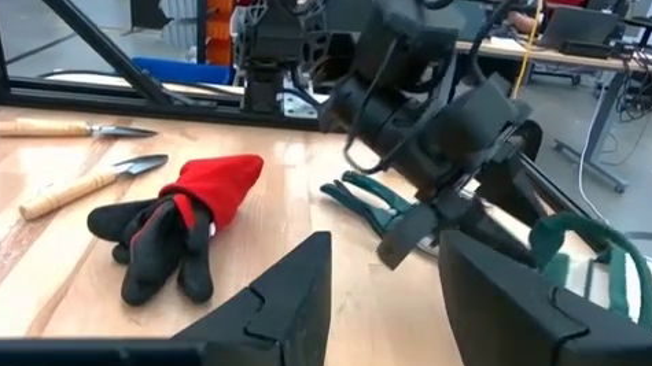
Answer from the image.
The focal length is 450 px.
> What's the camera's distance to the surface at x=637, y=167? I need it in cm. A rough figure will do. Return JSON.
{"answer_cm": 294}
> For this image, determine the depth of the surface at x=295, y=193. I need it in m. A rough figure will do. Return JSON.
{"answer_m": 0.50}
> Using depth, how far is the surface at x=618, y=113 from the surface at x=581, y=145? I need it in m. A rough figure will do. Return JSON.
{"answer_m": 0.31}
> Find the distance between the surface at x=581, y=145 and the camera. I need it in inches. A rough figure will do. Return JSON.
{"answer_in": 120}
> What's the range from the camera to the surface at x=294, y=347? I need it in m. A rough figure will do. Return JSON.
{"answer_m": 0.06}
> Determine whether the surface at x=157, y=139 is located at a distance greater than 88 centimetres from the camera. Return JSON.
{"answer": false}
